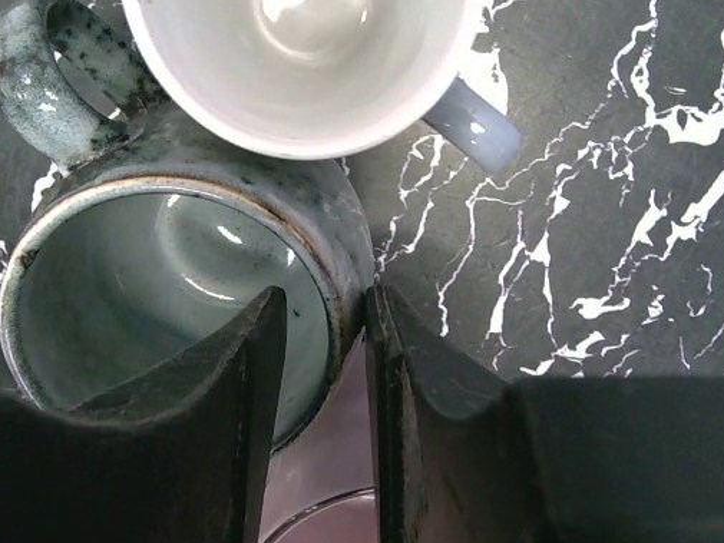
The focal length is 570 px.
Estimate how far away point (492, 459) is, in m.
0.04
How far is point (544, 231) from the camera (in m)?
0.22
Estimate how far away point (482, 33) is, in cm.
19.3
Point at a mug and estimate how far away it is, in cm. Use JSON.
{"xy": [303, 15], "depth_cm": 18.4}
